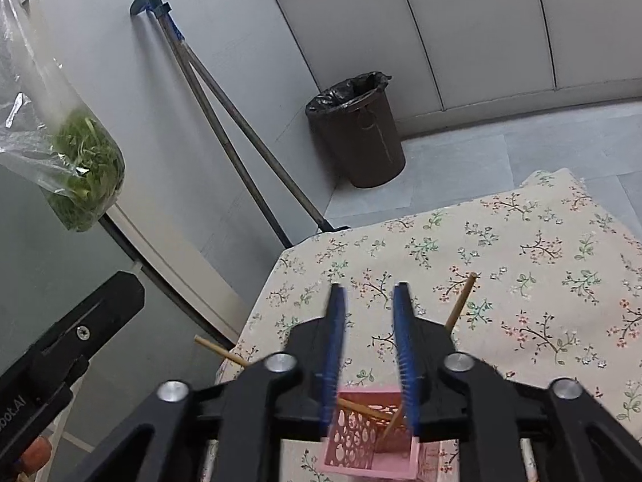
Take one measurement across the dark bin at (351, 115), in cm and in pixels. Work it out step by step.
Physical span: about 37.2 cm
Edges: (343, 81), (377, 185)
Span in pixels = sqrt((377 - 343)^2 + (185 - 81)^2) = 109 px
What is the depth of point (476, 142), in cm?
113.3
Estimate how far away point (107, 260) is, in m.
0.36
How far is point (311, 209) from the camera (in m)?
0.75
